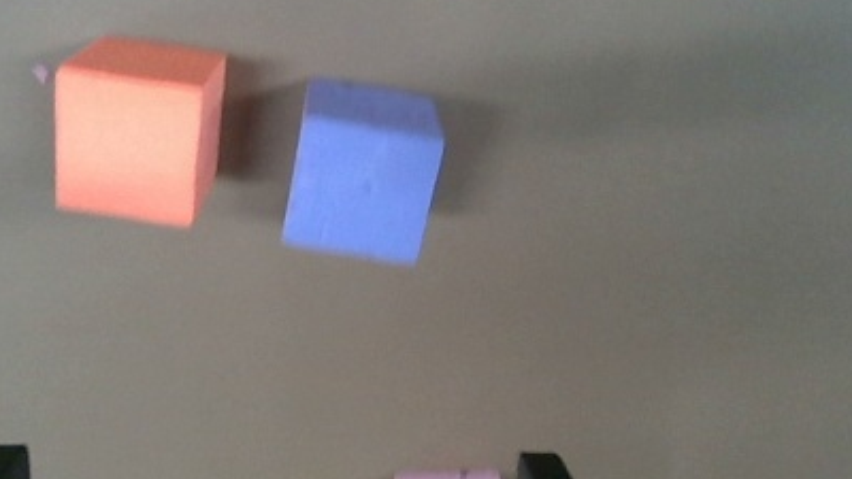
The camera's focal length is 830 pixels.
[request] Which way, rightward or leftward in the camera's view, must the purple block @ <369, 152> be slid to knock into the orange block @ <137, 103>?
1: leftward
2: rightward
[reply] 1
[request] To swap the places of the orange block @ <137, 103> and the purple block @ <369, 152>, which way in the image must the purple block @ <369, 152> move, right or left?
1: left
2: right
[reply] 1
